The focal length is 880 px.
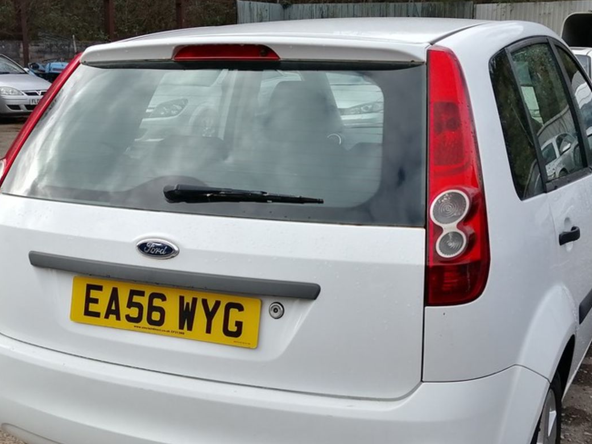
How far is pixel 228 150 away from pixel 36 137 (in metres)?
0.74

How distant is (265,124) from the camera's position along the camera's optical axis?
2543mm

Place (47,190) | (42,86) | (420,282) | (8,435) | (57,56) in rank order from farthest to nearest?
1. (57,56)
2. (42,86)
3. (8,435)
4. (47,190)
5. (420,282)

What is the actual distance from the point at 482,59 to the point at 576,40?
1972 cm

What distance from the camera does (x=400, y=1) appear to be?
34.9m

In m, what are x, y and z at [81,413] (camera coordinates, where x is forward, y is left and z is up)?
(2.54, 0.63, -0.56)

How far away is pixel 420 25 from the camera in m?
2.94

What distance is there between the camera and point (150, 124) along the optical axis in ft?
8.93

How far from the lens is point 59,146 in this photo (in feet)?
9.17

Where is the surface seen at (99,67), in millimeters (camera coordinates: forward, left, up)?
(2899, 644, 504)

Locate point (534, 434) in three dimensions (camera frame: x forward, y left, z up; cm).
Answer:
(247, -68, -60)

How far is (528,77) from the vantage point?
120 inches

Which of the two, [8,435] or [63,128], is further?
[8,435]

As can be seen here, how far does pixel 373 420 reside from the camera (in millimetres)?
2209

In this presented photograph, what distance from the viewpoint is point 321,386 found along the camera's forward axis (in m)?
2.26

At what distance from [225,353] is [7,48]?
852 inches

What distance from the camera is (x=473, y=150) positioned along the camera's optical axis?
232cm

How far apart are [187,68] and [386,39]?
24.8 inches

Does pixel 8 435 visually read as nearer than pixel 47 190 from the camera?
No

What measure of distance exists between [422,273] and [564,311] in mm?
771

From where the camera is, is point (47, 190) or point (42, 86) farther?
point (42, 86)

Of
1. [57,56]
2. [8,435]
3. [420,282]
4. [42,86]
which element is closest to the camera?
[420,282]

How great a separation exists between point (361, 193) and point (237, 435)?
2.38 ft
